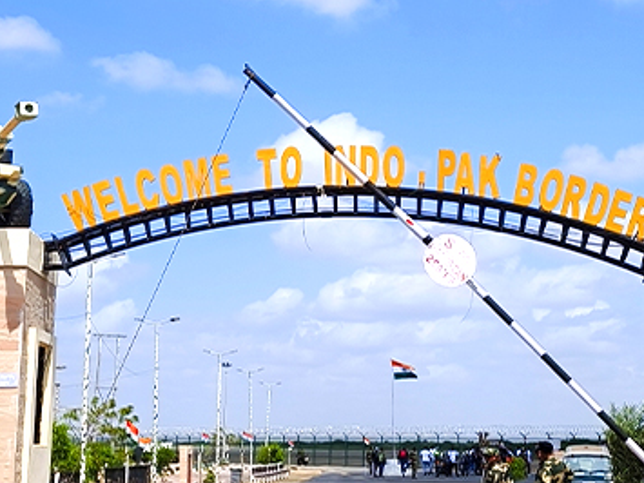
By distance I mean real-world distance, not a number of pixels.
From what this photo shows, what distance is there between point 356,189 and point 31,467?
6.94 metres

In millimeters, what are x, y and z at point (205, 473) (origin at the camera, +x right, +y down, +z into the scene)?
(-5237, 10471, 47160)

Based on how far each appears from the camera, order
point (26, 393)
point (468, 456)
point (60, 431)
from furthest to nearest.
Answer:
point (468, 456) > point (60, 431) > point (26, 393)

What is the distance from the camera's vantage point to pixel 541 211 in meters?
17.3

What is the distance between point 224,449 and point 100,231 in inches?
2258

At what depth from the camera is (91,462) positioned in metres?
32.7

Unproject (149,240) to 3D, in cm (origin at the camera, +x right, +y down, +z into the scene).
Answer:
(-294, -1, 1801)

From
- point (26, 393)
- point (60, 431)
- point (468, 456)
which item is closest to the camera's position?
point (26, 393)

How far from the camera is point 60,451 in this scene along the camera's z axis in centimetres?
2977

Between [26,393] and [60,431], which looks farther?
[60,431]

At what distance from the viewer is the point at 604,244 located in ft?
57.2

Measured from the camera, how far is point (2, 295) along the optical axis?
16.7 metres

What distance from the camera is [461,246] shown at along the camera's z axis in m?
14.7

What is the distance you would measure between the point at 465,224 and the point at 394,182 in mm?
1421

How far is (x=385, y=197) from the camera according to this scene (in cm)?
1619

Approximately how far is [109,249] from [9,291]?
192 centimetres

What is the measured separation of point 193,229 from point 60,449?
47.0 ft

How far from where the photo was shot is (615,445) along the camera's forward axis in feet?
89.6

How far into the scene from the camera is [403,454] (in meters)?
64.4

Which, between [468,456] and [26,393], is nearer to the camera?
[26,393]

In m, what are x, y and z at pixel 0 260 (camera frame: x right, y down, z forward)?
(-5.08, 0.31, 16.77)

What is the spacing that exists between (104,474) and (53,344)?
14755mm
